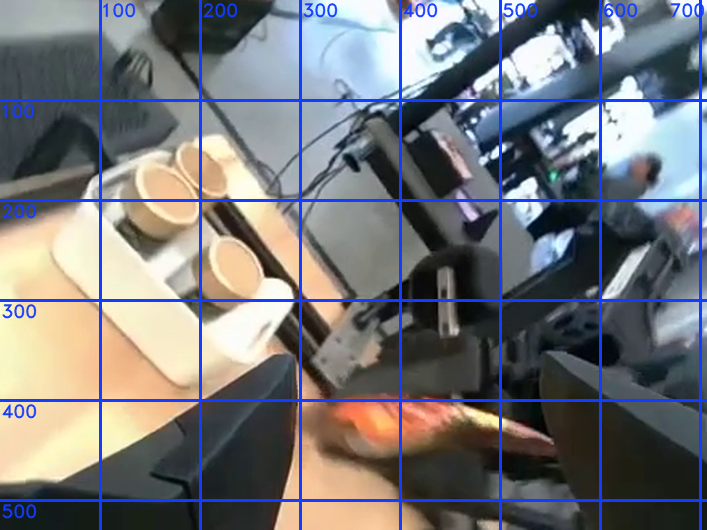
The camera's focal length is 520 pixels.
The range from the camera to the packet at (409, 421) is 7.9 inches.
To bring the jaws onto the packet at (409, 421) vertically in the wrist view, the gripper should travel 2.4 inches down.
